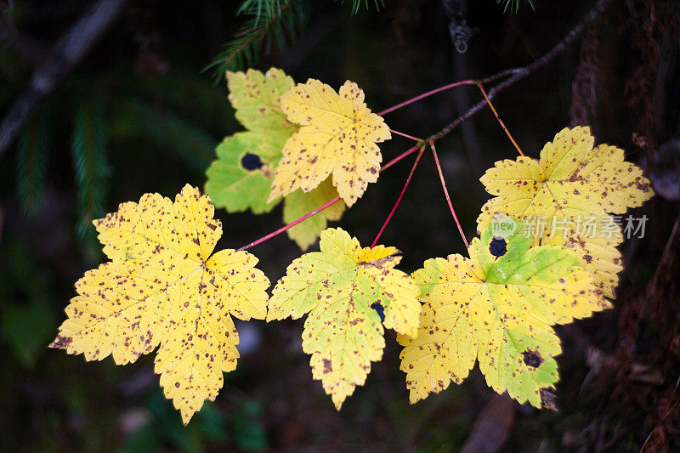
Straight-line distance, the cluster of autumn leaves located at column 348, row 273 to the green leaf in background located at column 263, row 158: 95 millimetres.
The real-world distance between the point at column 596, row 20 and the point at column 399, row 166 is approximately 189 millimetres.
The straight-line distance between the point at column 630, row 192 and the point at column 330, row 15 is 274 millimetres.
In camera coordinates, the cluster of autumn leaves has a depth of 232 millimetres.
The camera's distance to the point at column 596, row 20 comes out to 273 millimetres.
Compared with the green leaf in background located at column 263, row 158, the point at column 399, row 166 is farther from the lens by 140 millimetres.
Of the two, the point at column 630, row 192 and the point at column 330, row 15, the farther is the point at column 330, row 15.
